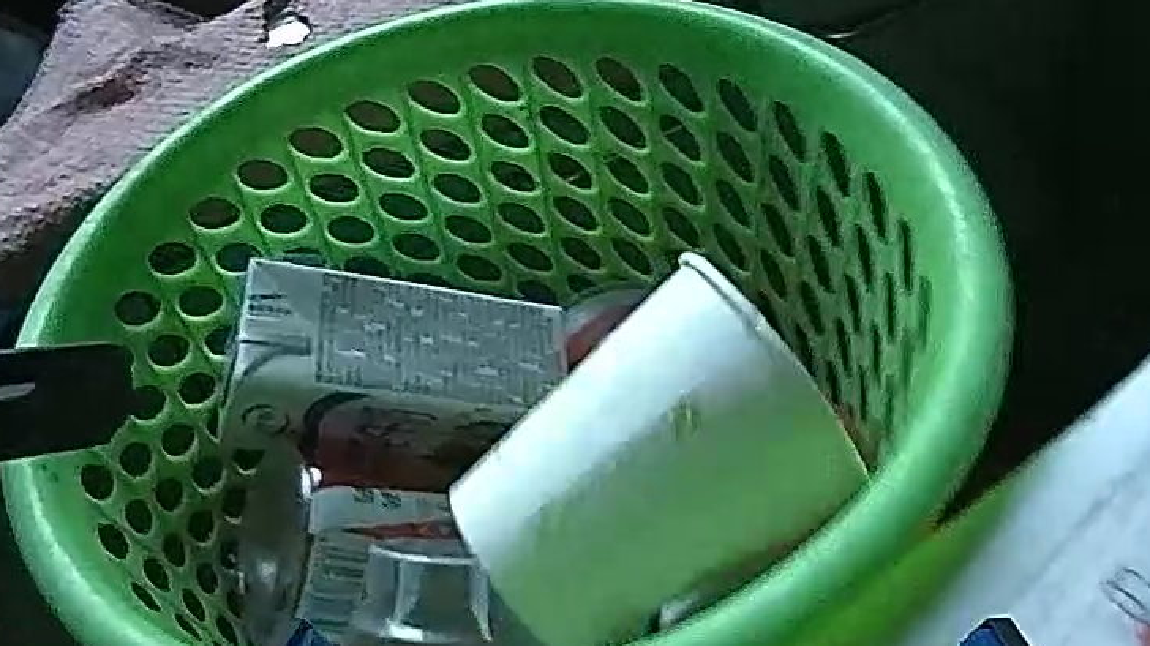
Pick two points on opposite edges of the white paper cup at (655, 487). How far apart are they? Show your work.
Real size ~ 8.7 cm
Edge pixels: (520, 621), (792, 352)
Size in the image = sqrt((792 - 520)**2 + (621 - 352)**2) = 383 px
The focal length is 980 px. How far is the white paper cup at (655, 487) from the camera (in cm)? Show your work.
Distance = focal length * real size / size in the image = 980 * 8.7 / 383 = 22.3 cm
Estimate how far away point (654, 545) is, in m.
0.216
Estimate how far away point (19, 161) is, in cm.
35.5
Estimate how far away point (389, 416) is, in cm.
29.9
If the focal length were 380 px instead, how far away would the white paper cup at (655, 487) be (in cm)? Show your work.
Distance = focal length * real size / size in the image = 380 * 8.7 / 383 = 8.6 cm
